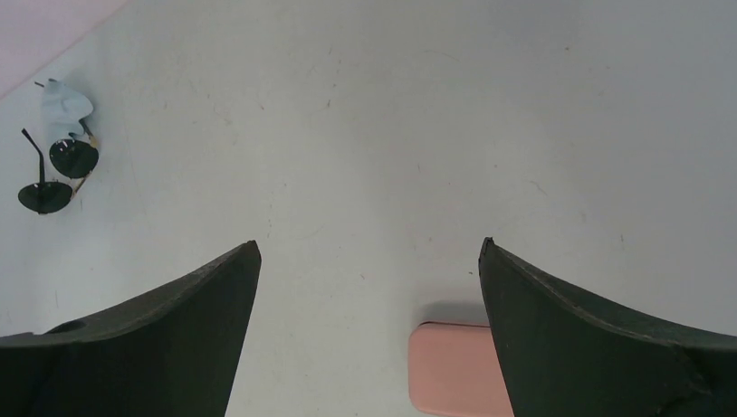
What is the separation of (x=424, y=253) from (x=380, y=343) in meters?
0.09

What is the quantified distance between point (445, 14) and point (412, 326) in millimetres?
299

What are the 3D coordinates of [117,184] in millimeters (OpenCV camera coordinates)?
(-348, -33, 539)

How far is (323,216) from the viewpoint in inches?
15.86

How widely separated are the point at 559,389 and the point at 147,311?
9.1 centimetres

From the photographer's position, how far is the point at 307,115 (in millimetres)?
428

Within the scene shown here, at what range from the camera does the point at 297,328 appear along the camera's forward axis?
0.40 meters

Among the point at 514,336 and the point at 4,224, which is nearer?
the point at 514,336

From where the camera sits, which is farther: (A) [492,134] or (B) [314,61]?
(B) [314,61]

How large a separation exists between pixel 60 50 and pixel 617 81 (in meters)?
0.78

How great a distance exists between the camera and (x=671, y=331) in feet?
0.23

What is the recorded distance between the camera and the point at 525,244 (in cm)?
32.3

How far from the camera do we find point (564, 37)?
0.33 m

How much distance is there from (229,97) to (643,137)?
1.412 feet

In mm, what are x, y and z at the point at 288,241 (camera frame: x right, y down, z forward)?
(-85, 35, 416)

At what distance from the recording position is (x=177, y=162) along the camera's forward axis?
498 mm

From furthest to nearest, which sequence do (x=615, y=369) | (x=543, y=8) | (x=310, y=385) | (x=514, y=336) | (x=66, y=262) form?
(x=66, y=262) → (x=310, y=385) → (x=543, y=8) → (x=514, y=336) → (x=615, y=369)

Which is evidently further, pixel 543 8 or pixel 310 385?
pixel 310 385

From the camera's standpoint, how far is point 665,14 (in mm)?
304

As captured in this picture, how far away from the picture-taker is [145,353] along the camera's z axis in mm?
74

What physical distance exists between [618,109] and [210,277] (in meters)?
0.33

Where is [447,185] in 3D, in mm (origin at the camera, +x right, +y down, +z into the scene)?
(72, -21, 356)

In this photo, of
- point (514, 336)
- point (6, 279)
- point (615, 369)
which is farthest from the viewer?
point (6, 279)
